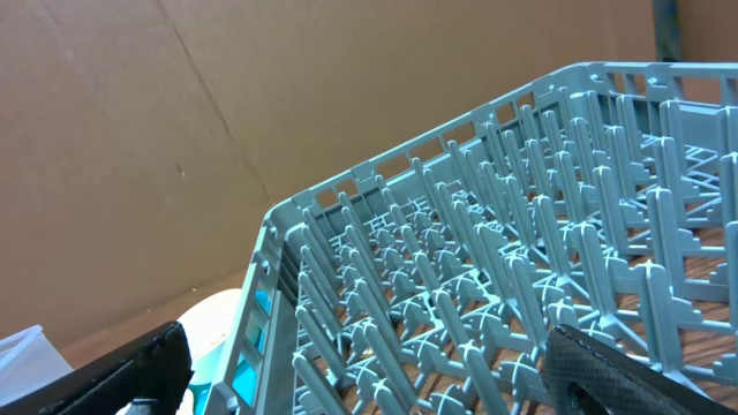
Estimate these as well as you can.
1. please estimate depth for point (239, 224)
In this image, the depth of point (239, 224) is roughly 63.7 cm.
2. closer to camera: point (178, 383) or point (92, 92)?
Between point (178, 383) and point (92, 92), the one that comes first in depth is point (178, 383).
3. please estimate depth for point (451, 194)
Point (451, 194) is at a depth of 52.8 cm.
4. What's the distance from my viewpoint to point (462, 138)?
The distance between the lens and point (462, 138) is 53.8 cm.
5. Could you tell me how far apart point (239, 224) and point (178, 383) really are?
The actual distance between point (239, 224) and point (178, 383) is close to 57.3 cm.
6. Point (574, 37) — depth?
Along the camera's viewing axis, point (574, 37) is 55.9 cm out.
